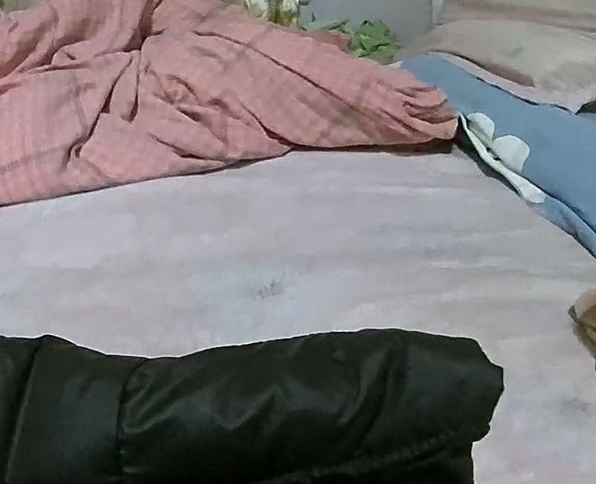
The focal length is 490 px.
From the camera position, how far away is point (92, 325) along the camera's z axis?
247 millimetres

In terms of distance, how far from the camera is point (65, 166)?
389 mm

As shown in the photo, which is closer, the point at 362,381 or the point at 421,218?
the point at 362,381

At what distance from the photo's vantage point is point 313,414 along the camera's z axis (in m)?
0.11

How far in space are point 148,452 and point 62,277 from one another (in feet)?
0.73

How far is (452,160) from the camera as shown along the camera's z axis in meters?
0.54

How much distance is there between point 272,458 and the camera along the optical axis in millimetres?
109

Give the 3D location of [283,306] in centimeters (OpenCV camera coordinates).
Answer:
(-0.8, 3.6, 27.4)

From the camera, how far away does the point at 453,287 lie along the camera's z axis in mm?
306

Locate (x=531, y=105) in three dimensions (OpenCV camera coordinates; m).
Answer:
(0.290, -0.178, 0.541)

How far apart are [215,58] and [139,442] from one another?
1.514ft

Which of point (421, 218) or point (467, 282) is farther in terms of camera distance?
point (421, 218)

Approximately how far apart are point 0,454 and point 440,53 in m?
0.82

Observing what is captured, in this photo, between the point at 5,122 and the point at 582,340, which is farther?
the point at 5,122

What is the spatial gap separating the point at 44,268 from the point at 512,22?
79.1 centimetres

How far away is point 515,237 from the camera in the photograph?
38.9 centimetres

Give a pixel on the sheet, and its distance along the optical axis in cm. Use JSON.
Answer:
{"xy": [252, 234], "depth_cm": 34.8}

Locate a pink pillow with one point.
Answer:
(565, 26)

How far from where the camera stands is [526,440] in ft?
0.64
